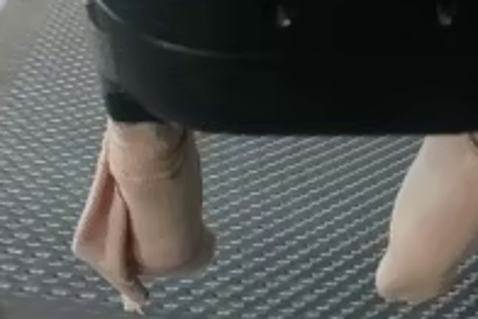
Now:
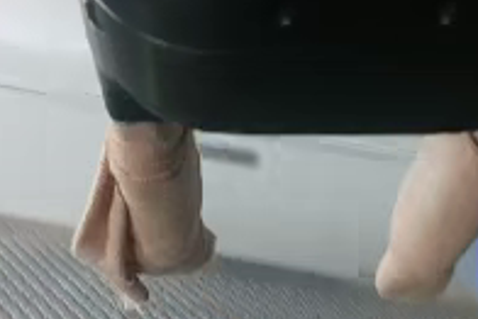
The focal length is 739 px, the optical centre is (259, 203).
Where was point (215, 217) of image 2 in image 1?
hidden
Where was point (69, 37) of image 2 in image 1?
out of view
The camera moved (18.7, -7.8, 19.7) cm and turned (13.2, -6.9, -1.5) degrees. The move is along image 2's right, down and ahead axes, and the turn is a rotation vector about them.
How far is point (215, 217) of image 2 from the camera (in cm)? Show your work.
Same point in image 1: hidden, so can't triangulate
Depth by eye ≈ 135.1 cm
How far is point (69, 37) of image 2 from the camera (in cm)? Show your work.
Same point in image 1: out of view, so can't triangulate
Depth by eye ≈ 150.0 cm
